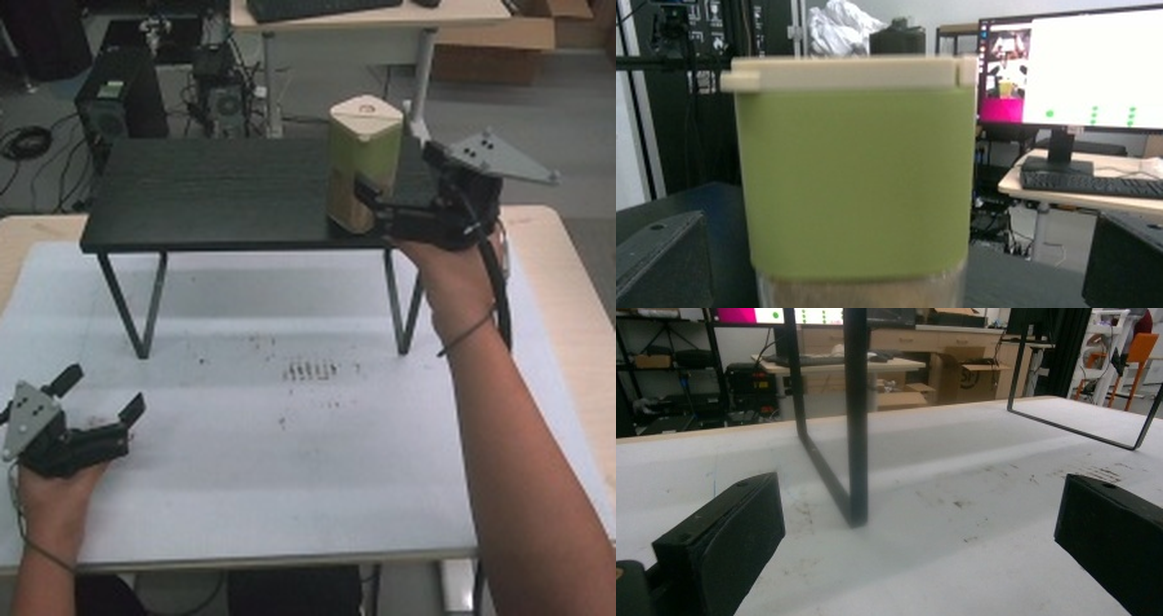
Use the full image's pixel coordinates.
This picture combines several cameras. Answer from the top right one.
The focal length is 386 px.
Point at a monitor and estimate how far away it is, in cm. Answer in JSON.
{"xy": [1098, 69], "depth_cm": 115.9}
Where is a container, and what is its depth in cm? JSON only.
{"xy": [856, 209], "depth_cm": 8.8}
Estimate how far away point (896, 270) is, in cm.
9.4
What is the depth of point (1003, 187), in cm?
118.5
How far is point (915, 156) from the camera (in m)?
0.085
